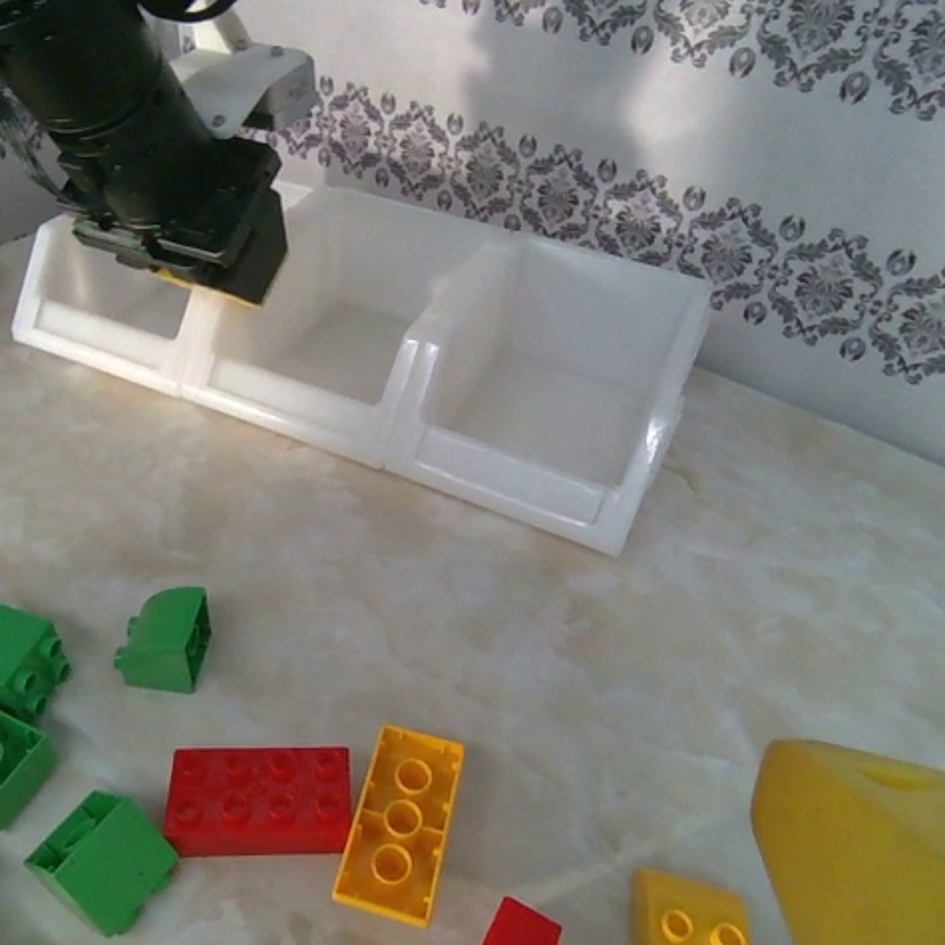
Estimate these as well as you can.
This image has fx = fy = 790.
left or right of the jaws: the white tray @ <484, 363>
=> right
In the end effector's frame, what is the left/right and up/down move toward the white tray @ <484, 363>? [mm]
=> right: 73 millimetres / down: 71 millimetres
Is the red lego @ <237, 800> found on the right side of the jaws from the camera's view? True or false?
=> false
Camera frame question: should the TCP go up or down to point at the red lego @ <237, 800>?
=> down
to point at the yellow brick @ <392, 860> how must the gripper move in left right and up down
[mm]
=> right: 8 millimetres / down: 153 millimetres
